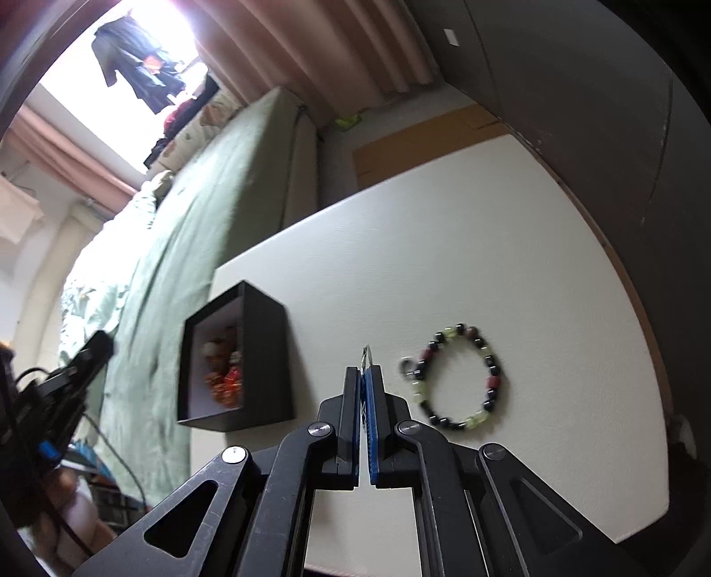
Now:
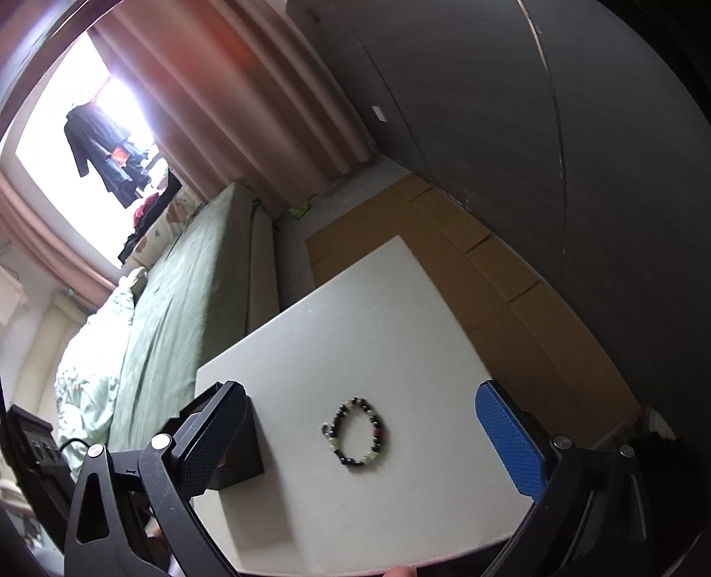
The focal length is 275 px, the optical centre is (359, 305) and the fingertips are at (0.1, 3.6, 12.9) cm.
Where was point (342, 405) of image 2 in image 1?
[440, 333]
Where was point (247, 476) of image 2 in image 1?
[267, 421]
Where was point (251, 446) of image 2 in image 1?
[277, 379]
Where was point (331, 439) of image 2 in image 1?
[416, 383]
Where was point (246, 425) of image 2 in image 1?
[273, 348]
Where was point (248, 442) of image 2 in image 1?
[272, 372]
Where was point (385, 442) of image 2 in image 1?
[502, 399]
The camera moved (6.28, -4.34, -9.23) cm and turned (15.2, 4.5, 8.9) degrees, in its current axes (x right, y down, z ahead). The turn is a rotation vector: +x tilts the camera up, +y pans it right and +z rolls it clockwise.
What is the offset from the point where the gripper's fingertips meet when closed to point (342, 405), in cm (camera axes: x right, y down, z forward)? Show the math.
Same point in image 1: (440, 333)
Lens distortion: small
With the camera's turn undone = (440, 333) rotated by (-15.2, -4.5, -8.9) degrees = (430, 397)
Shift in x = 430 - 342 = 88 px
Pixels from centre = 430 - 359 = 71 px
Depth = (focal length * move right - pixels from centre * move ahead) / shift = (275 * 6.28 - 71 * (-9.23)) / 88 = (1727 - (-655.33)) / 88 = 2382.33 / 88 = 27.1 cm
Right of the camera: about -1.7 cm
Down from the camera: about 10.3 cm
Offset = (right, down, depth) - fingertips = (-1.7, 10.3, 27.1) - (0.1, 3.6, 12.9) = (-1.8, 6.7, 14.2) cm
If I closed now, would that point be between the fingertips? no
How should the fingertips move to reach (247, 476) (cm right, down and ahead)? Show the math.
Same point in image 1: (267, 421)
Lens distortion: too large to triangulate
Depth by eye: about 25.8 cm
Right of the camera: about -13.2 cm
Down from the camera: about 20.2 cm
Offset = (right, down, depth) - fingertips = (-13.2, 20.2, 25.8) - (0.1, 3.6, 12.9) = (-13.3, 16.6, 12.9) cm
If I closed now, would that point be between the fingertips? no
